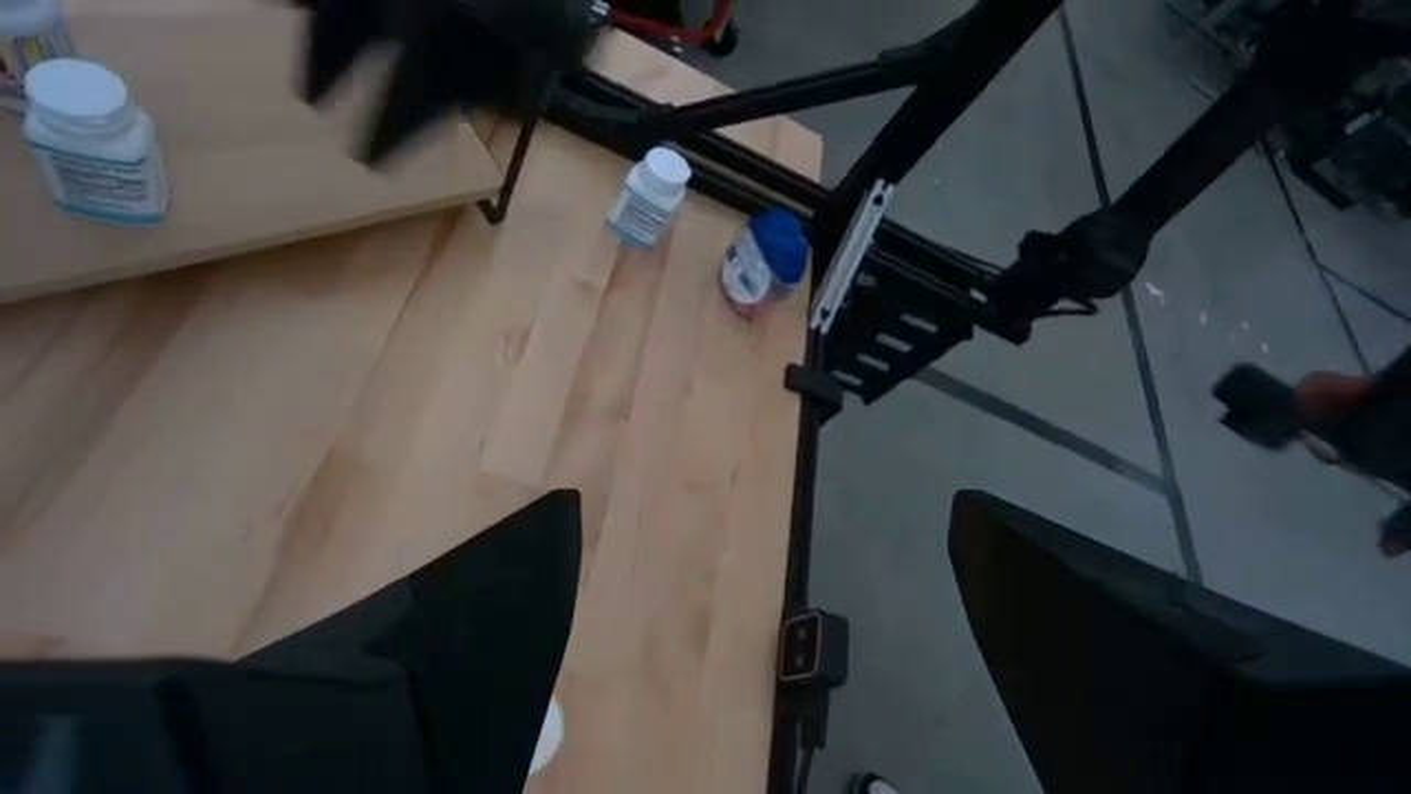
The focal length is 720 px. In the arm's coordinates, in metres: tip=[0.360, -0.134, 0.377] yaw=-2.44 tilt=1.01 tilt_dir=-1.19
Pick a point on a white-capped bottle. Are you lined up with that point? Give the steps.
White-capped bottle: pixel (91, 133)
Where the gripper would land, going straight down: (424, 780)
Gap right in the picture ≈ -0.240 m
Gap up in the picture ≈ 0.271 m
Picture right, in the arm's axes = (cos(yaw), sin(yaw)) = (cos(-2.44), sin(-2.44)) = (-0.764, -0.645)
Picture up, in the arm's axes = (-sin(yaw), cos(yaw)) = (0.645, -0.764)
Move = gap right · picture right + gap up · picture up = -0.240 · (-0.764, -0.645) + 0.271 · (0.645, -0.764) = (0.358, -0.052) m
Goal = tip + move = (0.360, -0.134) + (0.358, -0.052) = (0.718, -0.186) m
Distance to move = √(0.358² + (-0.052)²) = 0.362 m
Lined up (within 0.02 m)? 0.362 ≥ 0.02, so no
